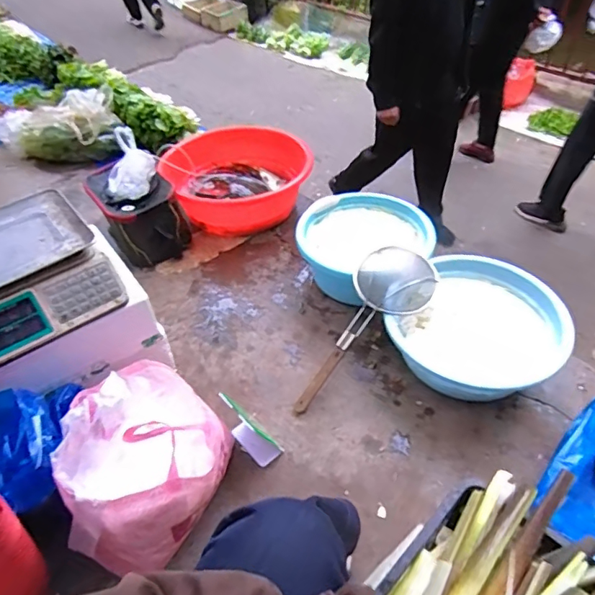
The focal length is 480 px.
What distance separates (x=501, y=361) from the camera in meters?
1.002

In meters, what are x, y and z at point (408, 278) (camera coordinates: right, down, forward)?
(0.254, -0.044, 1.105)

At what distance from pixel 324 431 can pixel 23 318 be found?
612mm

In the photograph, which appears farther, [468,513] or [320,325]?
[320,325]

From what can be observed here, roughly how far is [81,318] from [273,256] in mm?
637

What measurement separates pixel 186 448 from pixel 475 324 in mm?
665

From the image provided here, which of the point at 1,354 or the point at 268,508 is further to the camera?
the point at 1,354

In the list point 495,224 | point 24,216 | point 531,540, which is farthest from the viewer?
point 495,224

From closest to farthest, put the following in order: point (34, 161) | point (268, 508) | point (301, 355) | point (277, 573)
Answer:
point (277, 573) < point (268, 508) < point (301, 355) < point (34, 161)

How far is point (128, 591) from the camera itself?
0.293m

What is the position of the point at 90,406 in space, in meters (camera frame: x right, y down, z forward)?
(-0.314, 0.166, 0.735)

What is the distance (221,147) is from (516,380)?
119.4 cm

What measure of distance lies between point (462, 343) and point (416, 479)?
30.5 cm

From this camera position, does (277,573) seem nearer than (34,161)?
Yes

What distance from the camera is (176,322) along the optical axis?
124.6 centimetres

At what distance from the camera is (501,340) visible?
1.023m

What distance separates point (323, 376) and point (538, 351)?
44.2cm

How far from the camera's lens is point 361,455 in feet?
3.217

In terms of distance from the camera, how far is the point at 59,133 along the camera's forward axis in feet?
5.777

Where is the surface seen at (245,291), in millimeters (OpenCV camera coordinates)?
(-141, -17, 1327)

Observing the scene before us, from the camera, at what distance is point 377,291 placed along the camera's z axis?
1.074m

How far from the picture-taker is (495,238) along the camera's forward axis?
97.40 inches

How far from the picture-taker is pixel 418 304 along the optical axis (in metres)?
1.100
